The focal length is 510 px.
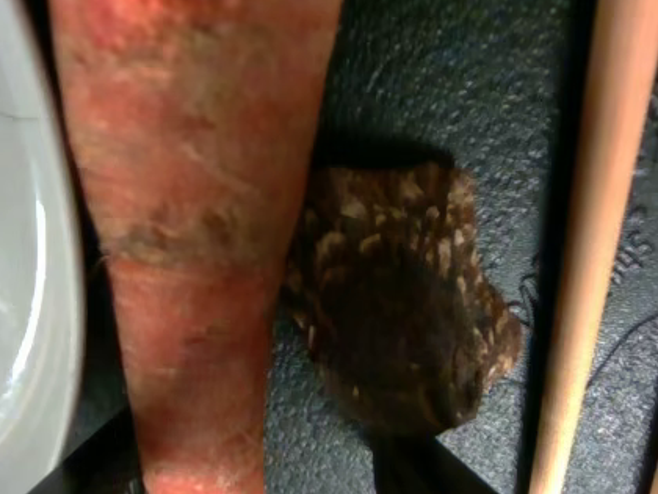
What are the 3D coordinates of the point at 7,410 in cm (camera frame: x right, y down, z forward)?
(-6.0, 3.0, 8.7)

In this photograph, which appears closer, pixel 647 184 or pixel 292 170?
pixel 292 170

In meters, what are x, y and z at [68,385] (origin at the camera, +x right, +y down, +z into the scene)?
(-0.046, 0.024, 0.084)

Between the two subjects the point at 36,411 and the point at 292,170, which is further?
the point at 36,411

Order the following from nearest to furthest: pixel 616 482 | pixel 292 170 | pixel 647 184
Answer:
pixel 292 170 → pixel 647 184 → pixel 616 482

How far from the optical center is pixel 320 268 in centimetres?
7.1

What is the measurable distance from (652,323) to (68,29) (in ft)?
0.324

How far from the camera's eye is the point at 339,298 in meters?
0.071

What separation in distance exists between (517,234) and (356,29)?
4.1 cm

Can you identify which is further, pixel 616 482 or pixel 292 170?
pixel 616 482

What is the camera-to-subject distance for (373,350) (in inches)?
2.78

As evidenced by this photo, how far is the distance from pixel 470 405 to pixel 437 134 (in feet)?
0.129

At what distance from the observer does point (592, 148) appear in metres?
0.080

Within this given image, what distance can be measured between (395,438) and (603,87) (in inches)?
2.32

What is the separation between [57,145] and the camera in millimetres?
72

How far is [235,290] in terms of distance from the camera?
6.1 centimetres

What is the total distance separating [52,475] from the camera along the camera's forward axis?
0.062 m

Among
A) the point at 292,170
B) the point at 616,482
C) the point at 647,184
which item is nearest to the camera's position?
the point at 292,170

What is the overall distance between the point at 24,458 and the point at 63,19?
8.2 cm

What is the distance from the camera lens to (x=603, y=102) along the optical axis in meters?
0.077

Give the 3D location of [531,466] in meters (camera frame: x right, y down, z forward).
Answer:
(0.040, 0.043, 0.105)

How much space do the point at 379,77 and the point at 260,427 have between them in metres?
0.056

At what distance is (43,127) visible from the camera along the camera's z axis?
0.231ft
